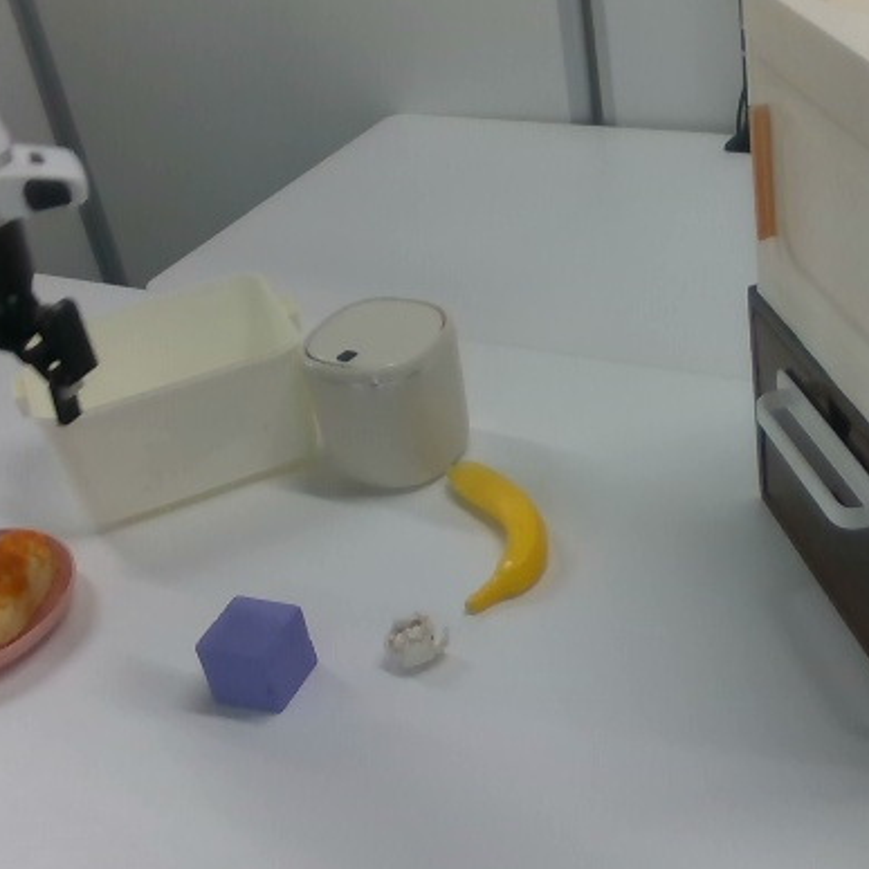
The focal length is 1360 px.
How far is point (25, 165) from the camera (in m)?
0.984
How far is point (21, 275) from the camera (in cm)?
101.5
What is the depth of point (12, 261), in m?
1.006
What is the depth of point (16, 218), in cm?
101.8
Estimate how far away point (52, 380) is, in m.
1.045
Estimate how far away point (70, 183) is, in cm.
99.3
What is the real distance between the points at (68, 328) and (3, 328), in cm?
4.9
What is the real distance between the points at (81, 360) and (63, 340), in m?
0.028
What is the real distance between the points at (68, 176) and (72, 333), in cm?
11.9
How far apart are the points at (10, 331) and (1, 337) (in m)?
0.009
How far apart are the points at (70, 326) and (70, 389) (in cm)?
5.8
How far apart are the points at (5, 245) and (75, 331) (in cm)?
8.0
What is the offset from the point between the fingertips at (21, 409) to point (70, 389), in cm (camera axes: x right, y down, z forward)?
5.1, -1.5, -3.1
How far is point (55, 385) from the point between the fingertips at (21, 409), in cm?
6.7
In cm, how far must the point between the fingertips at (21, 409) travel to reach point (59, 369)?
7.6
